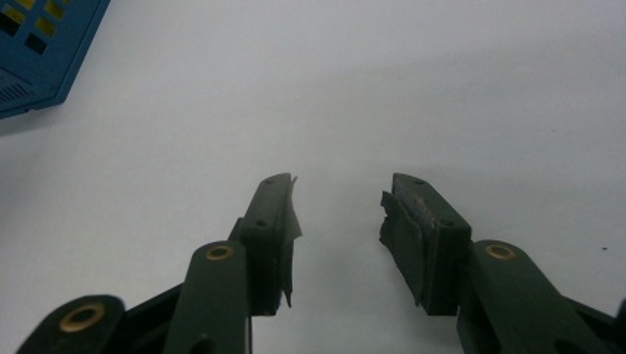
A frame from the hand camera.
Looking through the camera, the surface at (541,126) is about four inches away.
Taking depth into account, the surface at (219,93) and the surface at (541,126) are six inches apart.
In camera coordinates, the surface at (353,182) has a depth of five inches.
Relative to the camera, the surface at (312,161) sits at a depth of five inches.
